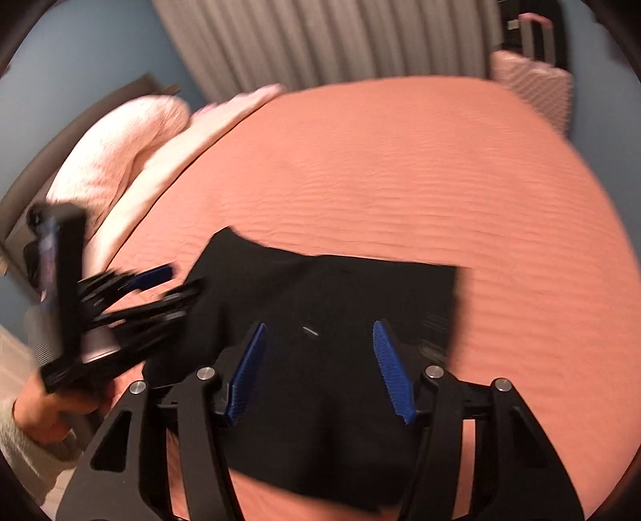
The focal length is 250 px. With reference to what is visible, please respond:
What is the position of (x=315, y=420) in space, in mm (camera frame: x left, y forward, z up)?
(4, 183, -137)

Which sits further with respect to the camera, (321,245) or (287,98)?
(287,98)

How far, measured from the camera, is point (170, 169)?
660 mm

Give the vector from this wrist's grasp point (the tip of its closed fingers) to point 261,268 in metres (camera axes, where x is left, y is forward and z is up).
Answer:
(0.077, 0.182, 0.029)

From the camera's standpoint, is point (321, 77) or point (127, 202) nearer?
point (127, 202)

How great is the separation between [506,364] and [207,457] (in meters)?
0.239

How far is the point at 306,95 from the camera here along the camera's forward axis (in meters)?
0.912

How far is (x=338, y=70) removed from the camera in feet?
3.960

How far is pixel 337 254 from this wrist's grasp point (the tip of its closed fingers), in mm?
184

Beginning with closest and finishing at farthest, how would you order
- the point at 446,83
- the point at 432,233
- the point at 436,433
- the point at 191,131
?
the point at 436,433 < the point at 432,233 < the point at 446,83 < the point at 191,131

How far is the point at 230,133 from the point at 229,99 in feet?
3.735

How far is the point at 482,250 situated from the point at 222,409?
0.977 feet

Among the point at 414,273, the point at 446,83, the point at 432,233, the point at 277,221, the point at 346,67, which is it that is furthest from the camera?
the point at 346,67

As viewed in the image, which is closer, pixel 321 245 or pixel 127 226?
pixel 321 245

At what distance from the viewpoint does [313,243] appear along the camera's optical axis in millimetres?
332

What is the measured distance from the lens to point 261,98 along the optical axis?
989mm

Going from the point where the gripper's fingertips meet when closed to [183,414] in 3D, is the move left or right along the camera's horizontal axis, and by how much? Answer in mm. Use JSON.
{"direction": "left", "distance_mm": 42}

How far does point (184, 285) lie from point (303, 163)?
37.0 cm

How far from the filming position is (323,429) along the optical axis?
176 millimetres

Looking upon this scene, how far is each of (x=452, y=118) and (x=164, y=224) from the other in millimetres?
750

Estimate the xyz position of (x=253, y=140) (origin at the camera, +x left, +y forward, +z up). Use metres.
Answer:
(0.202, 0.664, 0.368)

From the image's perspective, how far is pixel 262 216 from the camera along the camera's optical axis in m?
0.402

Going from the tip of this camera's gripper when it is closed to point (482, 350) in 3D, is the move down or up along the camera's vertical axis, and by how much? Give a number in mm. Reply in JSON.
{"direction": "down", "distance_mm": 45}

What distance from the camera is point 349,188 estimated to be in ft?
1.270

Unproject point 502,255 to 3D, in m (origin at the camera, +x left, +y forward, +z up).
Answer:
(-0.219, 0.238, 0.009)

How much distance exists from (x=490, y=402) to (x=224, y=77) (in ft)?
6.949

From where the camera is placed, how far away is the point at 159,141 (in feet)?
2.811
